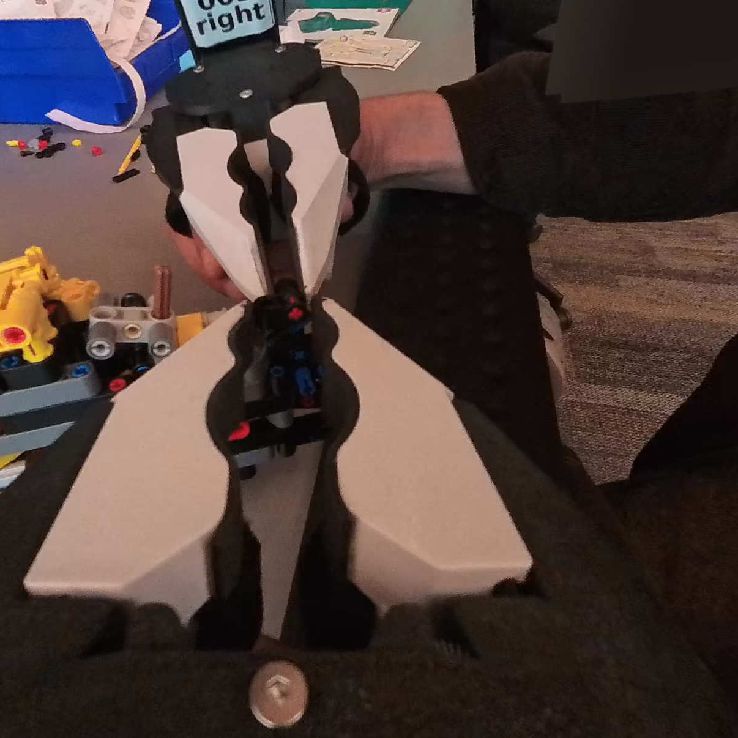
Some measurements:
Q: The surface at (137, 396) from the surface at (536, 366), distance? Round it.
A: Roughly 20 cm
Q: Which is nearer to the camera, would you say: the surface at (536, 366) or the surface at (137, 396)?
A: The surface at (137, 396)
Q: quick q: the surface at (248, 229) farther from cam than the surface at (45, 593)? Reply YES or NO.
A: YES
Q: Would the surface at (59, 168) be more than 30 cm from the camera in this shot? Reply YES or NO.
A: YES
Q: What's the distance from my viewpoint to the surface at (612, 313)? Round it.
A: Roughly 142 cm
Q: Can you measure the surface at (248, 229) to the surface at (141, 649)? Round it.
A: Roughly 13 cm
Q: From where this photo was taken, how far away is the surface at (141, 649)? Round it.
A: Roughly 5 cm
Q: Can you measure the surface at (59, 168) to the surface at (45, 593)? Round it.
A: Roughly 49 cm
